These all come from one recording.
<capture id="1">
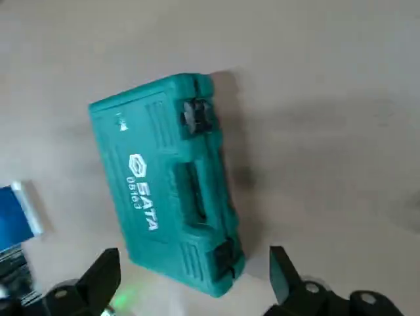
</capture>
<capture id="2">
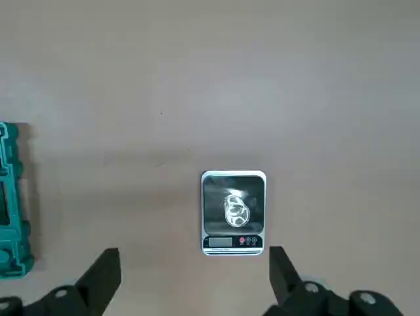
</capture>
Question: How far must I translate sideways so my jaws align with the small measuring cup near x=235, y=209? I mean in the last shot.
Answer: right 6.1 cm

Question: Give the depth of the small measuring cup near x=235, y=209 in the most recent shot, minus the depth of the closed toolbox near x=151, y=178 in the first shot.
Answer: 14.9 cm

